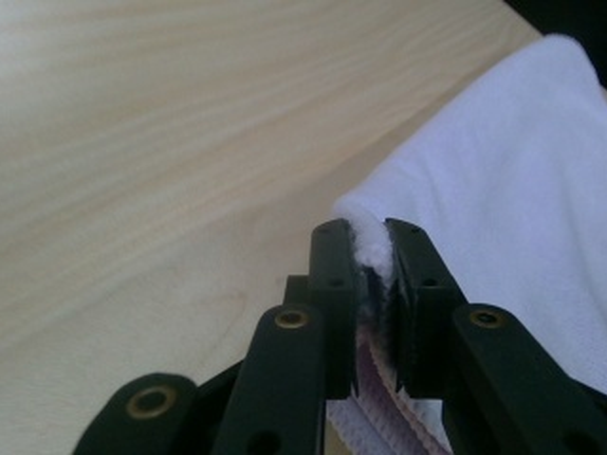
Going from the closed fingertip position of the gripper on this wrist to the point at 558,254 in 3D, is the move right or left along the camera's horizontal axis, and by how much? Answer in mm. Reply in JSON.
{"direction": "right", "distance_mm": 118}

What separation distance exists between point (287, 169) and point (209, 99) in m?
0.046

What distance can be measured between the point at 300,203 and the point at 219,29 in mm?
108

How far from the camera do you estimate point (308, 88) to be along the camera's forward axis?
213mm

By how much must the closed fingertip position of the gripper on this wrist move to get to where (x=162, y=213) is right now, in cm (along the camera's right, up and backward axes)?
(-6.4, 1.2, -3.2)

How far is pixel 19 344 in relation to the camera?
11.0 centimetres

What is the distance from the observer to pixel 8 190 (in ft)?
0.425

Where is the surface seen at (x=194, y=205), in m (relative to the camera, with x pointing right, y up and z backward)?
(-0.039, 0.008, -0.151)

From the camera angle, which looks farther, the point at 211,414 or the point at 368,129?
the point at 368,129

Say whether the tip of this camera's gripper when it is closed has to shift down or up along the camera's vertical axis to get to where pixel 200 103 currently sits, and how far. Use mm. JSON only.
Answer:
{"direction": "up", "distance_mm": 61}

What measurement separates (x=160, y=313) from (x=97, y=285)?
0.020 m

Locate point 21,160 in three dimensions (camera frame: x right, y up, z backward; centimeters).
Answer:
(-9.0, 2.2, -13.6)

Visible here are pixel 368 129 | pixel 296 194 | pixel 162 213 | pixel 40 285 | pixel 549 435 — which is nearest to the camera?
pixel 549 435

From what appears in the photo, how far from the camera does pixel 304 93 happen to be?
20.9cm

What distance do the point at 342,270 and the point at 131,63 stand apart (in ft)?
0.472

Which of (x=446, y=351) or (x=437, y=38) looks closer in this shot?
(x=446, y=351)

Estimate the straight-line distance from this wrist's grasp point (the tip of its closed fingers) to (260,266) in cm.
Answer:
4.7

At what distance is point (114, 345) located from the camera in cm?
11.7

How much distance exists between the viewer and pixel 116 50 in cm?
17.7

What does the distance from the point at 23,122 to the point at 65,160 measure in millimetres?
20

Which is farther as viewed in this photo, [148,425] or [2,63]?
[2,63]

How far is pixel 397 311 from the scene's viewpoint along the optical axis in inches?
3.51

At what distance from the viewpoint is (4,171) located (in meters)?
0.132

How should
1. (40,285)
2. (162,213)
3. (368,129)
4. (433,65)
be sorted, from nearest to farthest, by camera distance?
(40,285)
(162,213)
(368,129)
(433,65)

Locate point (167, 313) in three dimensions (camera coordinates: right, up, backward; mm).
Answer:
(-41, -26, -127)

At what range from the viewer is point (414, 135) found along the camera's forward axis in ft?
0.698

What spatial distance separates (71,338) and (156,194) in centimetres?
5.4
